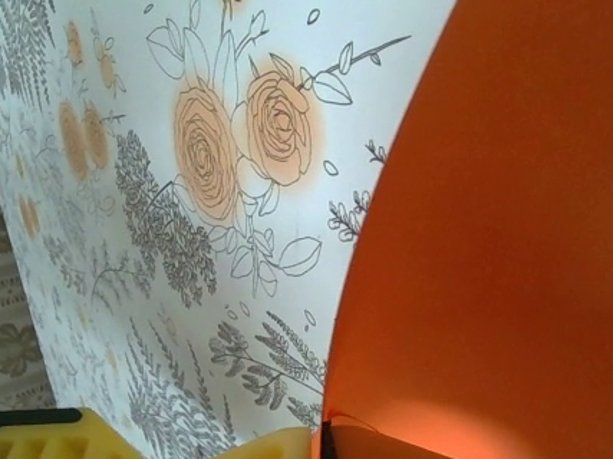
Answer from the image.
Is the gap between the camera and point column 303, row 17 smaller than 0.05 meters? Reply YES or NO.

NO

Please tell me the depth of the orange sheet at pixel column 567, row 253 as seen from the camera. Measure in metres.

0.07

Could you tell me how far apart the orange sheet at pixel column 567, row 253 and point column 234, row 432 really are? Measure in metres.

0.15

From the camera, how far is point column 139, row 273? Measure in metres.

0.24

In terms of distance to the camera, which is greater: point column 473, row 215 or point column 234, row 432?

point column 234, row 432

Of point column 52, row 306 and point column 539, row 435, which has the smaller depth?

point column 539, row 435

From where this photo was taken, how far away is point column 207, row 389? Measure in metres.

0.21

